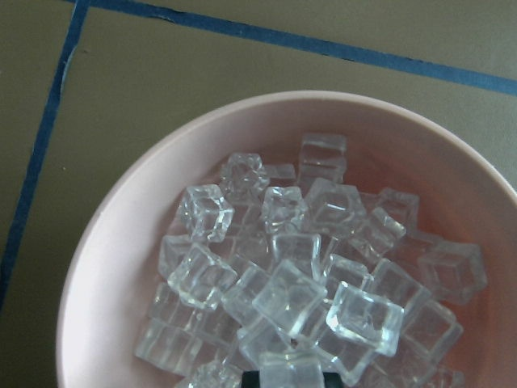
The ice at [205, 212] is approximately 3 cm in width.
